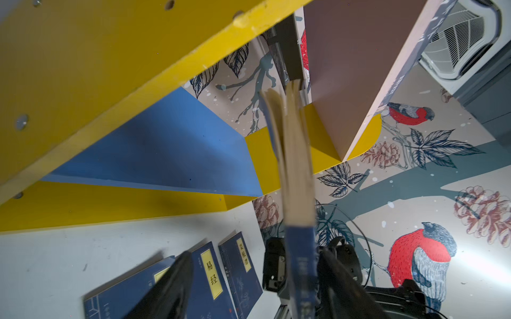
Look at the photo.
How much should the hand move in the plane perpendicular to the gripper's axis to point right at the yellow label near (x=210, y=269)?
left by 98 mm, then down by 316 mm
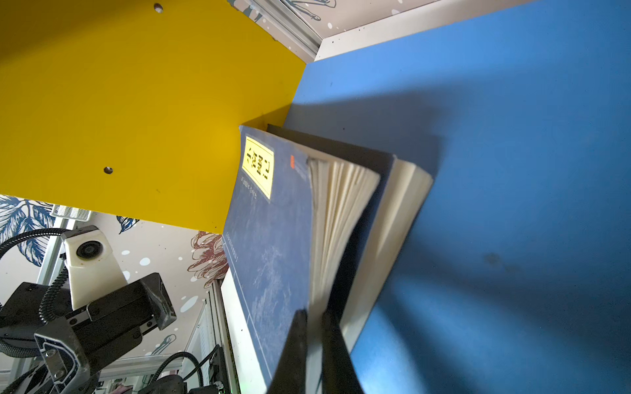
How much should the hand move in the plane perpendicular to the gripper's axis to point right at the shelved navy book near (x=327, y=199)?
right by 6 mm, then up by 49 mm
